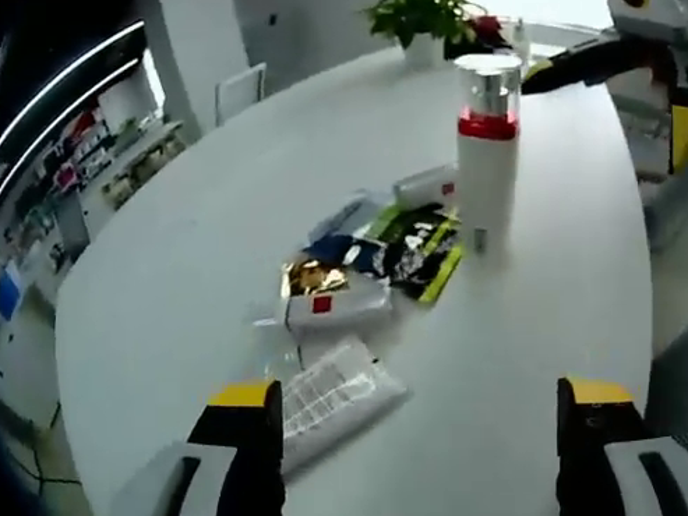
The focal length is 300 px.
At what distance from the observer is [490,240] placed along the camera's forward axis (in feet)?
0.67

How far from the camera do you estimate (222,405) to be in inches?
3.46

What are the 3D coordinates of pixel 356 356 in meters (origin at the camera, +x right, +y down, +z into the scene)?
(0.007, 0.069, 0.200)

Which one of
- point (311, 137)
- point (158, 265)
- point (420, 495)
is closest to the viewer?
point (420, 495)

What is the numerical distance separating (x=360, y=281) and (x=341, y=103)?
0.58 meters

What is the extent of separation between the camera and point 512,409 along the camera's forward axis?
0.15m

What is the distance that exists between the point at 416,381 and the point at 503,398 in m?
0.06

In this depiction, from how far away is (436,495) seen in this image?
0.422 ft

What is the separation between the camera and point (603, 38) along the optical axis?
0.12m

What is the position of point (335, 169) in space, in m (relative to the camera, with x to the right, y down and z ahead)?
(-0.015, -0.128, 0.418)

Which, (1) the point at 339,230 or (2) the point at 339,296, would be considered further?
(1) the point at 339,230

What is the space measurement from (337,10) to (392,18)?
1856mm

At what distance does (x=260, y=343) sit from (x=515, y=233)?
0.26 meters

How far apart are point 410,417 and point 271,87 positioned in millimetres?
3441

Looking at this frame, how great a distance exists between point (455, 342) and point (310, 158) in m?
0.38

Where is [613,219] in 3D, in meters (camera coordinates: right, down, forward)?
(0.275, -0.042, 0.210)

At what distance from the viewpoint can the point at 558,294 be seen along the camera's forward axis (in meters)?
0.19

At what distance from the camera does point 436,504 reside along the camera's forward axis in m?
0.12

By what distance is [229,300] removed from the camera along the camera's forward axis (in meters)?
0.30

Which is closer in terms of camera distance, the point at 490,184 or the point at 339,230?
the point at 490,184

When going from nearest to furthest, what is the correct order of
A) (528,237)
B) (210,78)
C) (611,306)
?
(611,306) < (528,237) < (210,78)

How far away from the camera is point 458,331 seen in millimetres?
200

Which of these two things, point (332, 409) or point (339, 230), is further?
point (339, 230)
